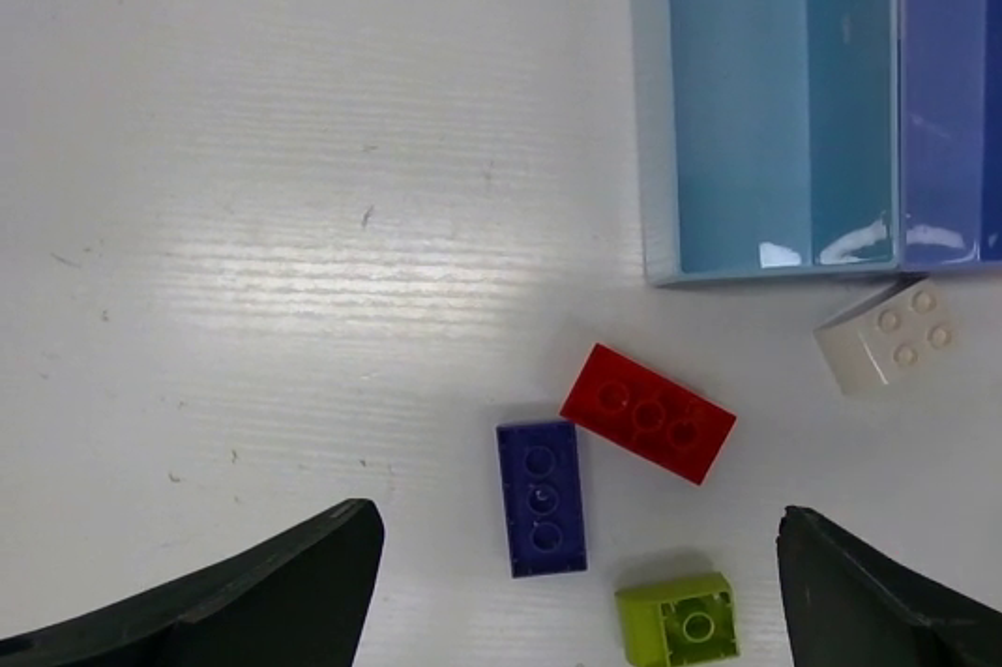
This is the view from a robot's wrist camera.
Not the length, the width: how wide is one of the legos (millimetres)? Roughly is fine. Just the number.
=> 32
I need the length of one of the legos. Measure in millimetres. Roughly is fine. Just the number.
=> 63
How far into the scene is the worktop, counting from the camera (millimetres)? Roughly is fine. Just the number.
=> 287
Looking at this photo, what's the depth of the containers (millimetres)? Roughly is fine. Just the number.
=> 238
